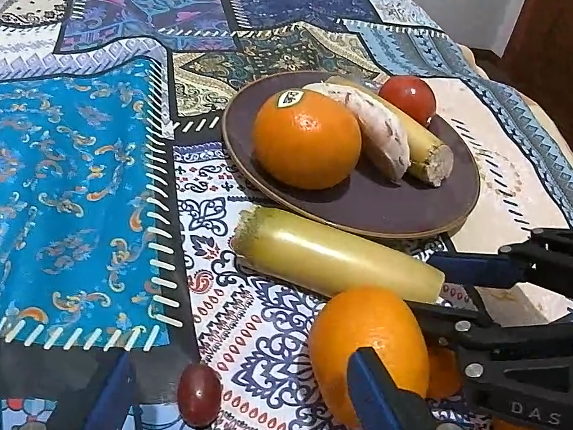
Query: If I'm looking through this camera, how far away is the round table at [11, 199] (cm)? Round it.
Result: 22 centimetres
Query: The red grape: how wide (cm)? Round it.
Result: 2 centimetres
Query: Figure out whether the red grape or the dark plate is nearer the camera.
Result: The red grape
